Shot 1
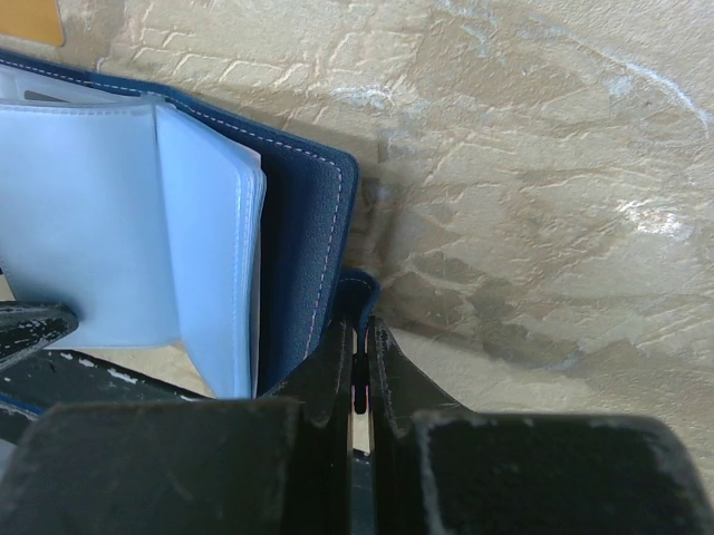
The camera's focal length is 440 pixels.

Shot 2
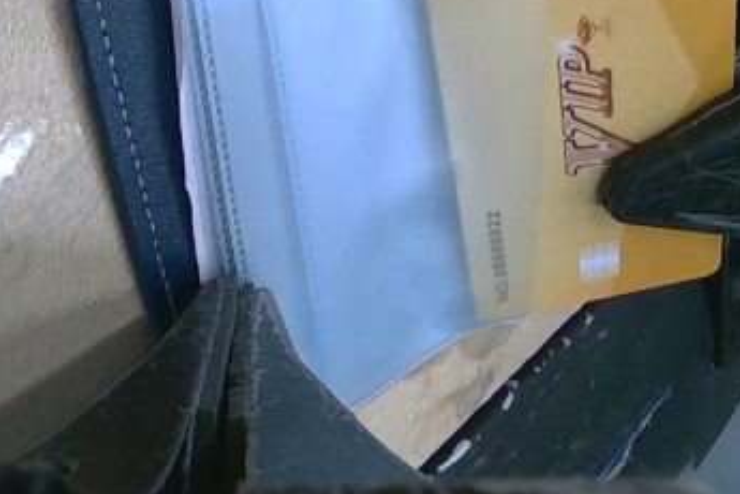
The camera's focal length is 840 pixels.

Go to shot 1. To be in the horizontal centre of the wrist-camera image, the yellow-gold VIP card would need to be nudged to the right.
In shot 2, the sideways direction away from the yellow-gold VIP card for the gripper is left.
